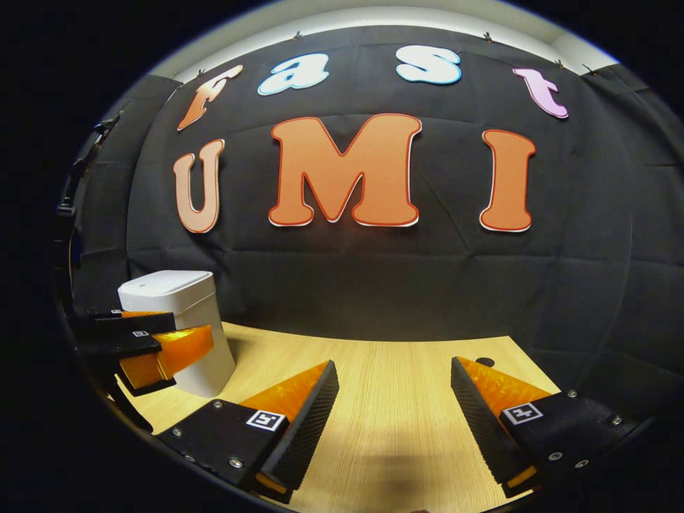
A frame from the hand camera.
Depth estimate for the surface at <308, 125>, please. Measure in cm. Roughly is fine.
46 cm
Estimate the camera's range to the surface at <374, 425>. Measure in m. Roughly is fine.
0.32 m
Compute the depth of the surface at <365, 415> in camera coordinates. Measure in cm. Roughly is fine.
35 cm
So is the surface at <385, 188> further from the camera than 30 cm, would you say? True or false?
true
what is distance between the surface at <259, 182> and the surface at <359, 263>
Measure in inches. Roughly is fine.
14 in
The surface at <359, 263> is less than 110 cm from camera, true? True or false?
true
